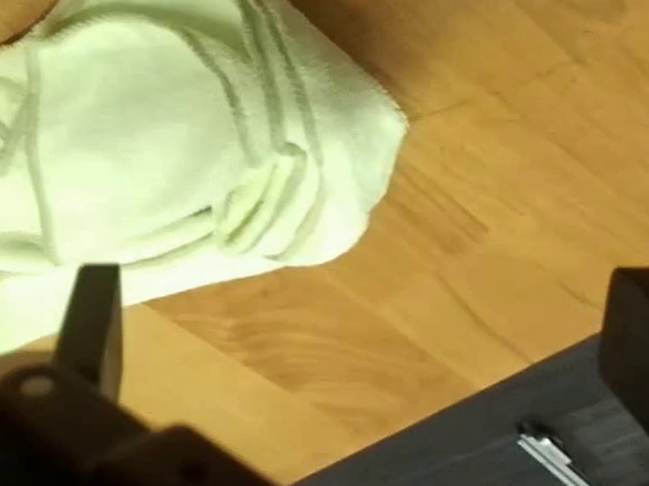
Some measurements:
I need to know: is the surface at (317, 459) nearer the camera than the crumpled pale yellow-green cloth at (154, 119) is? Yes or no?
No

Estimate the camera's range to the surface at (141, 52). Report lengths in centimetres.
30.3 cm

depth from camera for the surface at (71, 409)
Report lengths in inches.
4.3 in

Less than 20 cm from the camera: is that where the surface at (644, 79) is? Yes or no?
No

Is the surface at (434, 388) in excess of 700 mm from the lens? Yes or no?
No

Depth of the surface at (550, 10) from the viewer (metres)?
0.342 m

